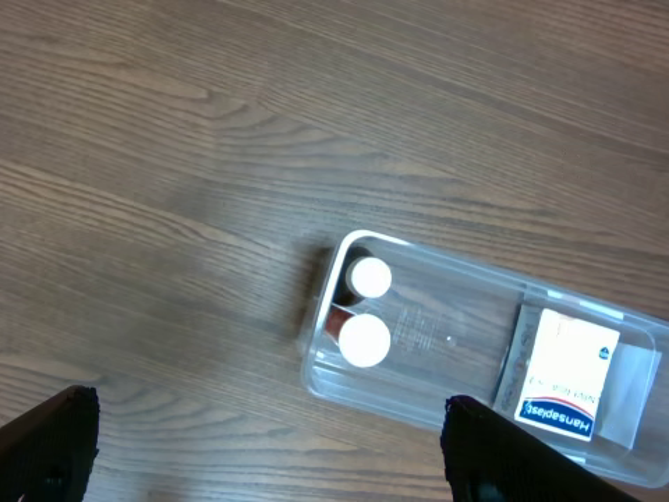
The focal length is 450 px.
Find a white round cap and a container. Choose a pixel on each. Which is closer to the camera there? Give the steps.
White round cap: at (365, 336), depth ≈ 29.6 cm
Container: at (457, 308), depth ≈ 45.1 cm
Comparison: 29.6 < 45.1
Closer: white round cap
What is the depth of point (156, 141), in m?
0.423
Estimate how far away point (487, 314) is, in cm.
45.4
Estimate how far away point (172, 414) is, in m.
0.418
